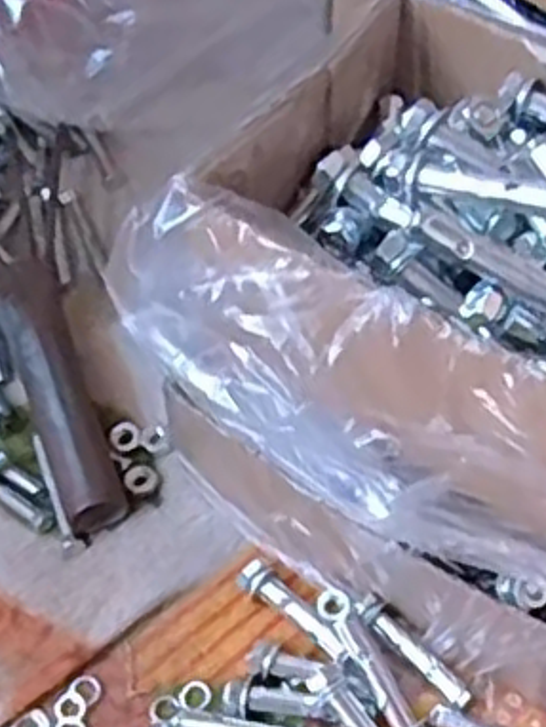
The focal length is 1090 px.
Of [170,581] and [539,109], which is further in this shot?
[170,581]

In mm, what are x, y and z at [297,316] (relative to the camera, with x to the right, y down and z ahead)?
(7, -12, 300)

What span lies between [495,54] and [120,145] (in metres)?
0.25

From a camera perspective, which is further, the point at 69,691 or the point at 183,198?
the point at 69,691

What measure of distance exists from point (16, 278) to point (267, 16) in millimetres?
207

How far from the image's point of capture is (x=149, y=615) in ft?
1.40

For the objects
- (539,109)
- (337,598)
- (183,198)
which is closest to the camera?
(183,198)

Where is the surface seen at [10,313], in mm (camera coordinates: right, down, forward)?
(-113, -21, 481)

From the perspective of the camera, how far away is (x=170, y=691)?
409 mm

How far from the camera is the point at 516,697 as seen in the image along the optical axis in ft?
1.29

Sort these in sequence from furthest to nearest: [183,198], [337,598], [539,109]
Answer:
[337,598] > [539,109] > [183,198]

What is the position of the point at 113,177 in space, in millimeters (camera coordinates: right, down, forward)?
(-79, -91, 560)

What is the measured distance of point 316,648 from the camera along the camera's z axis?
1.335 ft

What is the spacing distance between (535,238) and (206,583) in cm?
19.2

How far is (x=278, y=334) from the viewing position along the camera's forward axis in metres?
0.30

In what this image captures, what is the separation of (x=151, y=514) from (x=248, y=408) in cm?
15.3

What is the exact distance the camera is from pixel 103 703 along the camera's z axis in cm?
40.9

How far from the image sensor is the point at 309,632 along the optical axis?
0.41 m

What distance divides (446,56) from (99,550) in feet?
0.76

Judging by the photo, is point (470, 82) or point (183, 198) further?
point (470, 82)

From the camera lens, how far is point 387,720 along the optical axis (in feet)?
1.26

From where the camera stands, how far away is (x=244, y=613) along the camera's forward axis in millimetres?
424

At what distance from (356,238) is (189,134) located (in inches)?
9.95
